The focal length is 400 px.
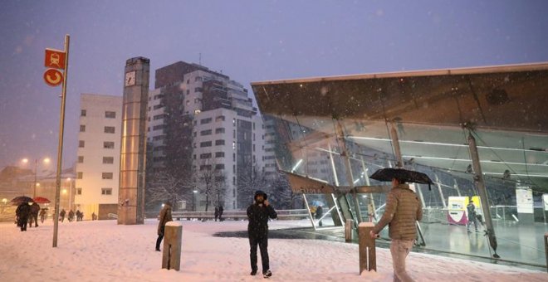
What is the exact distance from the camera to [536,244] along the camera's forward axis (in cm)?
1493

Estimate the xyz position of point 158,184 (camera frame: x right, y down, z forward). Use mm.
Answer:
(-22718, 8550, 79375)

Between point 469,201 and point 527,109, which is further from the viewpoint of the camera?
point 469,201

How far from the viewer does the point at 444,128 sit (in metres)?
14.3

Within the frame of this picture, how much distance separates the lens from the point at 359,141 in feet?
62.8

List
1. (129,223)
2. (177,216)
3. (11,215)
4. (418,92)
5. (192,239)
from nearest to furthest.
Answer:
(418,92)
(192,239)
(129,223)
(177,216)
(11,215)

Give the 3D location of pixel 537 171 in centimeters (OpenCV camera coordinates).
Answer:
(953, 110, 1463)

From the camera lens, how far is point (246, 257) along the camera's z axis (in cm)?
1168

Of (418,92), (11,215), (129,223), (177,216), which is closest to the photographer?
(418,92)

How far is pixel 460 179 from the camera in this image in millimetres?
15562

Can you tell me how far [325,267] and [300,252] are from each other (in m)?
3.07

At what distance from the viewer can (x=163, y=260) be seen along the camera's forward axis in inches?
360

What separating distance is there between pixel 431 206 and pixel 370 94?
787cm

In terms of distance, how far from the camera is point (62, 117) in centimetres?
1398

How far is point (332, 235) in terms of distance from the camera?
20641 mm

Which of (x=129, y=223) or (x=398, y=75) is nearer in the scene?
(x=398, y=75)

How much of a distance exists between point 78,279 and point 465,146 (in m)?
12.3

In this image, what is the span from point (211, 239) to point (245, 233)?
14.4 feet

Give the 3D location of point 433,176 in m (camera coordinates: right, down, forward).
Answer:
(7.47, 1.65, 18.91)

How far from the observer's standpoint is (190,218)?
46.6 meters

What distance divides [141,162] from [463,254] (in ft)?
79.9

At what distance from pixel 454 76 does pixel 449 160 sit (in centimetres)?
549

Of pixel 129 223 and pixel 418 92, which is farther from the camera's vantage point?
pixel 129 223
